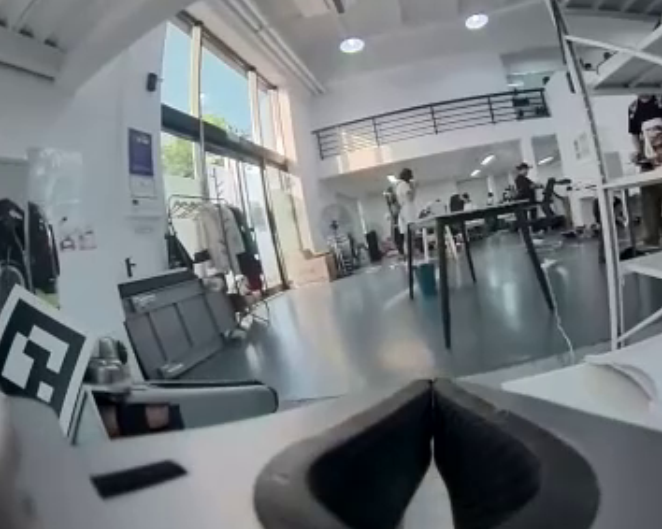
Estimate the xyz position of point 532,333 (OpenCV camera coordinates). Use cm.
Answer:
(100.7, 38.9, 119.2)

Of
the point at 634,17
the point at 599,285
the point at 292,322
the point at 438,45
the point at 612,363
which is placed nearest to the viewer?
the point at 612,363

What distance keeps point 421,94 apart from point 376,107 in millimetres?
907

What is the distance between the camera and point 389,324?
80.57 inches

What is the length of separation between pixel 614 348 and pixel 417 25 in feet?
21.29

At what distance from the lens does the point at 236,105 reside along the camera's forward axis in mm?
4451

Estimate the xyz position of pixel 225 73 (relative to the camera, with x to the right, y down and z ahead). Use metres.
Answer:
(-1.920, -3.004, 4.236)

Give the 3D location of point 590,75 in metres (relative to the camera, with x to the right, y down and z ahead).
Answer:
(0.946, -0.760, 0.643)

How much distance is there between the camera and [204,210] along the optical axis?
10.619 feet

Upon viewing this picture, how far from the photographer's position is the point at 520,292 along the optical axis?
178.8cm

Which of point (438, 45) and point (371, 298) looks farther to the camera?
point (438, 45)

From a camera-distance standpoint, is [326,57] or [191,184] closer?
[191,184]

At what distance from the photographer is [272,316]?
3310 mm

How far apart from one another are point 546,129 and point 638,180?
4943 mm

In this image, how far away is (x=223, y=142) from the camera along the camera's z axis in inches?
156.97

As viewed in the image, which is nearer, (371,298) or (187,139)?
(371,298)

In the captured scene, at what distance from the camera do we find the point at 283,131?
524.2 centimetres

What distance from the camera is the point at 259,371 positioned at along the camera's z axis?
1.89m

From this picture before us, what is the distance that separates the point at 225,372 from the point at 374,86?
531.7 centimetres

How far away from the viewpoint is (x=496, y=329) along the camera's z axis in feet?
4.56

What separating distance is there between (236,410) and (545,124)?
598.5cm

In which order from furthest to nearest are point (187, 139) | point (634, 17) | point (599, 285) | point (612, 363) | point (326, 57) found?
point (326, 57)
point (187, 139)
point (599, 285)
point (634, 17)
point (612, 363)

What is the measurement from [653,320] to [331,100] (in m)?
5.95
